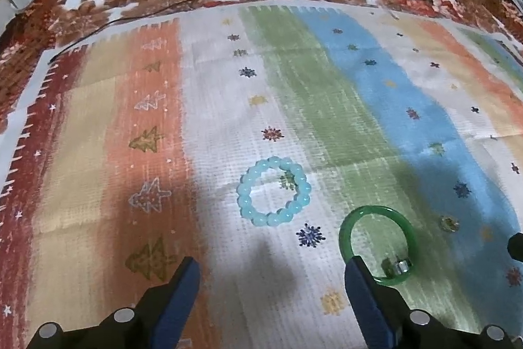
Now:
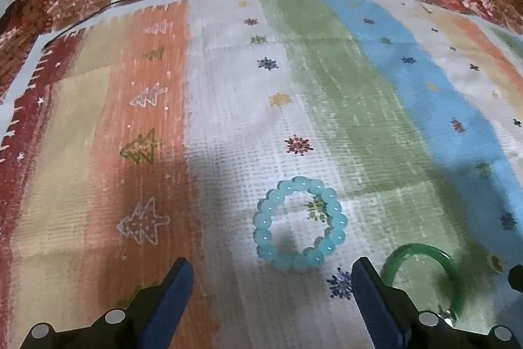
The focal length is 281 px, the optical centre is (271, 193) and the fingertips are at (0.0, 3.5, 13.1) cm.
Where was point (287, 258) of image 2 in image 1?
[264, 217]
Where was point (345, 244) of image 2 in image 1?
[309, 205]
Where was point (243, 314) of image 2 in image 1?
[230, 259]
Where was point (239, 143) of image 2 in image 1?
[225, 134]
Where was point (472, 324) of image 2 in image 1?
[431, 272]
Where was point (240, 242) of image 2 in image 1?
[226, 206]
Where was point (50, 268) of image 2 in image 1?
[69, 237]
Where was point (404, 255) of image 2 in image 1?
[361, 214]
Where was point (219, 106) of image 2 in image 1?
[208, 106]
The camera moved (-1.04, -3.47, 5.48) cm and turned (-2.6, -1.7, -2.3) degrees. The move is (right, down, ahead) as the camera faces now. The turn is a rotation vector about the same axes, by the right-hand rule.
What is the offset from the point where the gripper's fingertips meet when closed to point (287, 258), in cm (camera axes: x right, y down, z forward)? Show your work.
Same point in image 1: (264, 217)
Lens distortion: small
With the camera's turn undone = (264, 217) rotated by (2.6, 1.7, 2.3) degrees = (272, 204)
Disparity in y = 204 - 258 = -54 px
Pixels from centre = 204 - 193 = 11 px
Depth = (focal length · move down - pixels from centre · move ahead) / disparity = (281 · (-3.47) - 11 · 5.48) / (-54) = (-975.07 - 60.28) / (-54) = -1035.35 / (-54) = 19.2 cm
Right of the camera = (x - centre x) · depth / focal length = (287 - 271) · 19.2 / 281 = 1.1 cm
Down from the camera = (y - centre y) · depth / focal length = (258 - 193) · 19.2 / 281 = 4.4 cm
From the fingertips = (right, down, depth) - fingertips = (1.1, 4.4, 19.2) - (0.0, 3.5, 13.1) = (1.1, 0.9, 6.1) cm
Would closing now pinch that exact spot? no
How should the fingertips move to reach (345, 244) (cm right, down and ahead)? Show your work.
Same point in image 1: (309, 205)
Lens distortion: small
With the camera's turn undone = (309, 205) rotated by (2.6, 1.7, 2.3) degrees = (317, 194)
Disparity in y = 194 - 244 = -50 px
Pixels from centre = 194 - 193 = 1 px
Depth = (focal length · move down - pixels from centre · move ahead) / disparity = (281 · (-3.47) - 1 · 5.48) / (-50) = (-975.07 - 5.48) / (-50) = -980.55 / (-50) = 19.6 cm
Right of the camera ≈ 5.3 cm
Down from the camera ≈ 3.7 cm
From the fingertips = (right, down, depth) - fingertips = (5.3, 3.7, 19.6) - (0.0, 3.5, 13.1) = (5.3, 0.2, 6.5) cm
Would closing now pinch that exact spot? no
